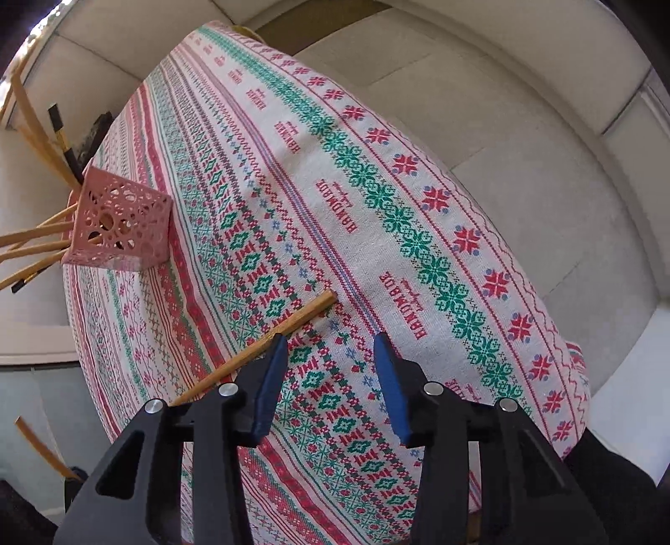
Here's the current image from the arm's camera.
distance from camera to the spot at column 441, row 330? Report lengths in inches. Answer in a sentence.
It's 5.0 in away.

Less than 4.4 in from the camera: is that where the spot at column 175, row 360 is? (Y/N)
N

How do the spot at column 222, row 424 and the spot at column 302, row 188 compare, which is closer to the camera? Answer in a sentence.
Pretty sure it's the spot at column 222, row 424.

